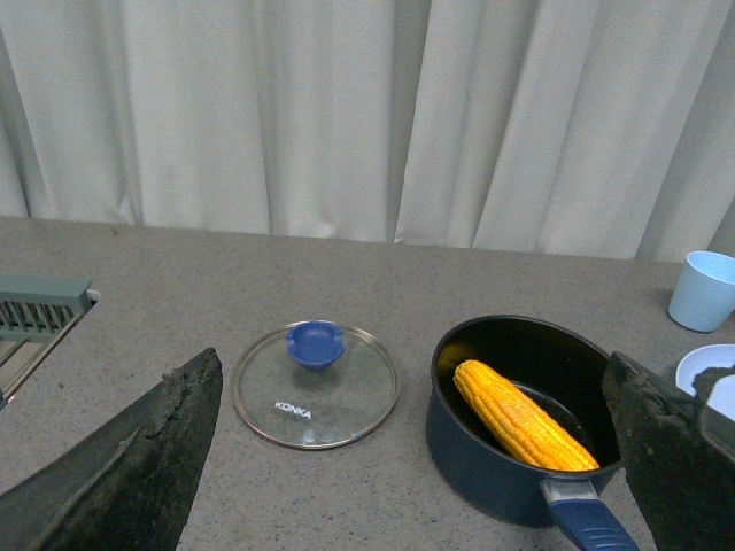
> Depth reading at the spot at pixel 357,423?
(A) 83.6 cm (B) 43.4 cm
(B) 43.4 cm
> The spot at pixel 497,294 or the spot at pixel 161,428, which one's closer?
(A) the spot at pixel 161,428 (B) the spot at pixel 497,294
(A) the spot at pixel 161,428
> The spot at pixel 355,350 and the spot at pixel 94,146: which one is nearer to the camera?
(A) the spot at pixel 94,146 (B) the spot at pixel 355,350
(B) the spot at pixel 355,350
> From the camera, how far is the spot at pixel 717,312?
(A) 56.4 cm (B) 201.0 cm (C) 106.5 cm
(A) 56.4 cm
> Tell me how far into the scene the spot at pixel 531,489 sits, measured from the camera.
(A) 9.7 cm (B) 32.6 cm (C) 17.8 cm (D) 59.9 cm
(B) 32.6 cm
